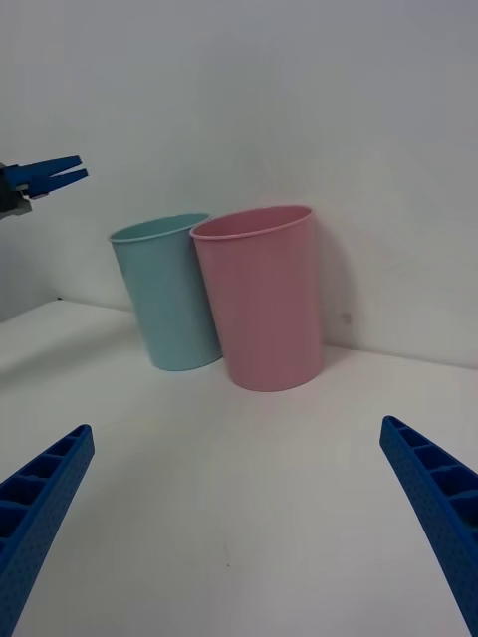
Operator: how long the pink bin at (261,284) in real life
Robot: about 10.6 in
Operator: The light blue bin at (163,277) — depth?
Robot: about 22.1 in
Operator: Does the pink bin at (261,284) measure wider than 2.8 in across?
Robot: yes
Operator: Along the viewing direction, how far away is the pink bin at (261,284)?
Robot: about 18.5 in
